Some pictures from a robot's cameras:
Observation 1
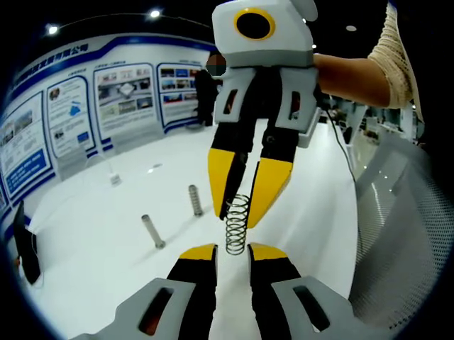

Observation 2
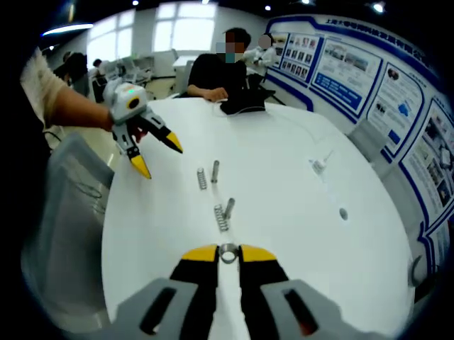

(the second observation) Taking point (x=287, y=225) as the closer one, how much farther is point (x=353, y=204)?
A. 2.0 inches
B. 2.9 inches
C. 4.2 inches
B
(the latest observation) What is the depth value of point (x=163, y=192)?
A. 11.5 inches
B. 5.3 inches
A
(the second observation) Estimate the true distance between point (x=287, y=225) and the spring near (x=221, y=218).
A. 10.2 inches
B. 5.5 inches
B
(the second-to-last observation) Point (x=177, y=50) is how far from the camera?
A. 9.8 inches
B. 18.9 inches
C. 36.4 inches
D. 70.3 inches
D
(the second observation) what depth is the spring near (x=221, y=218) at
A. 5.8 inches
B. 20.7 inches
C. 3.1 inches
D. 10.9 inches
D
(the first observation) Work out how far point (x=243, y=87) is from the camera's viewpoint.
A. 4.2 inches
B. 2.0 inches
A
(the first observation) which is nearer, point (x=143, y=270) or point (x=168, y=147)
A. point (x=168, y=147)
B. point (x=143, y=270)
B
